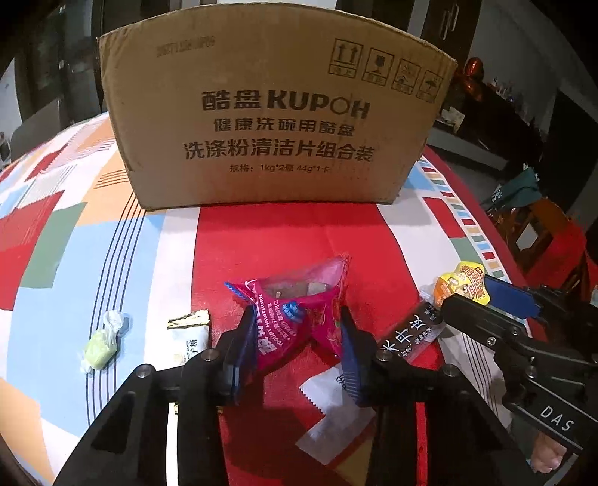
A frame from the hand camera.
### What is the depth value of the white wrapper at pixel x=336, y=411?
9.9 cm.

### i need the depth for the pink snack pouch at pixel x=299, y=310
9.8 cm.

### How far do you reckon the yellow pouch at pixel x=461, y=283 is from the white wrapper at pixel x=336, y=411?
10.3 cm.

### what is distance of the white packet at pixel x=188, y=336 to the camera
11.0 cm.

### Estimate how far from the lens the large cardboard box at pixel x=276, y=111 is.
11.9 cm.

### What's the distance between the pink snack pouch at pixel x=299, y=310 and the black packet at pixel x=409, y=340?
6.9 cm.

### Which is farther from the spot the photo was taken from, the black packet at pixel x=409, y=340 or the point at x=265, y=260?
The point at x=265, y=260.

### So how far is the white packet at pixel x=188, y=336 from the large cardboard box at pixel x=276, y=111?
13.8 cm.

